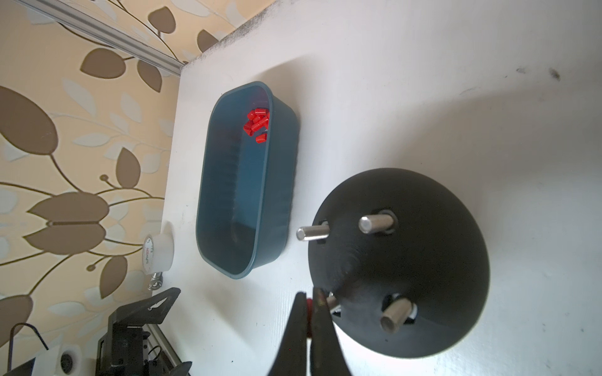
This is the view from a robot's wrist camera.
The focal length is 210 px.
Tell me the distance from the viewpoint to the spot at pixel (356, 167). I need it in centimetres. 24.9
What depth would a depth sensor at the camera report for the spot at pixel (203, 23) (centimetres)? 49.2
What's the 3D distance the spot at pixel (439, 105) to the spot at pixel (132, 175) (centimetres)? 78.8
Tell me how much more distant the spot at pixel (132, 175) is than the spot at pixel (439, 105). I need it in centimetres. 43.7
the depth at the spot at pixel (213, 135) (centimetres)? 35.8
